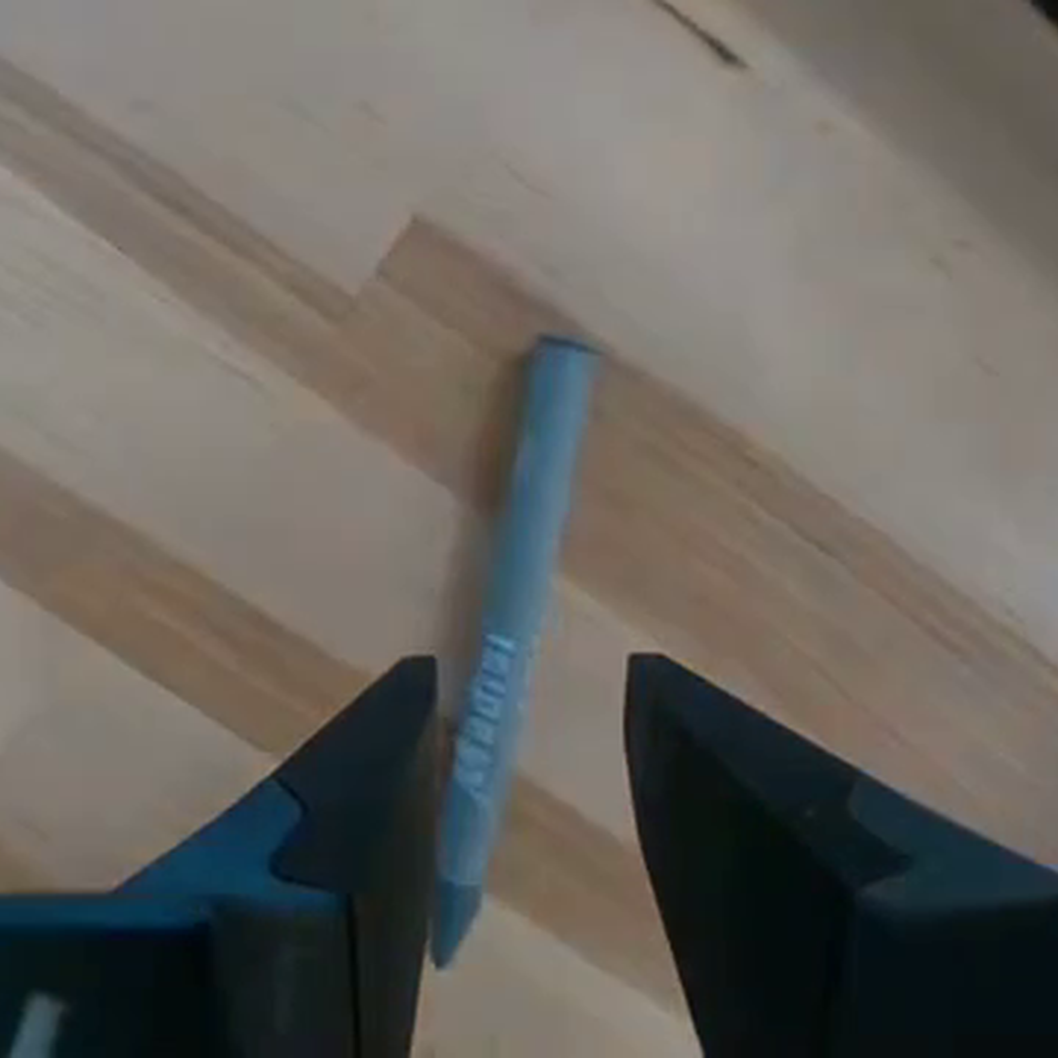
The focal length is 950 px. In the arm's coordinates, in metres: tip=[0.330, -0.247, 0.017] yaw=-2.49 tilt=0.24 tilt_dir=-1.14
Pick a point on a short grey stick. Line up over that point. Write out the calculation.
Short grey stick: pixel (509, 630)
Spot straight below the gripper: (525, 654)
Gap right in the image ≈ -0.002 m
Gap up in the image ≈ 0.003 m
Image right, in the arm's axes = (cos(yaw), sin(yaw)) = (cos(-2.49), sin(-2.49)) = (-0.795, -0.606)
Image up, in the arm's axes = (-sin(yaw), cos(yaw)) = (0.606, -0.795)
Move = gap right × image right + gap up × image up = -0.002 × (-0.795, -0.606) + 0.003 × (0.606, -0.795) = (0.003, -0.001) m
New position = tip + move = (0.330, -0.247) + (0.003, -0.001) = (0.333, -0.248) m
Length of the move = √(0.003² + (-0.001)²) = 0.003 m
Lined up already (within 0.02 m)? 0.003 < 0.02, so yes
